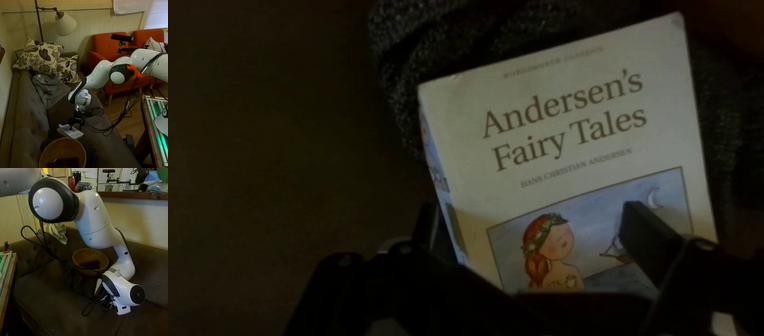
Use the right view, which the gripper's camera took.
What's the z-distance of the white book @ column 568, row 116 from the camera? Depth: 16 cm.
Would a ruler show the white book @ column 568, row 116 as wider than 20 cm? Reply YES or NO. NO.
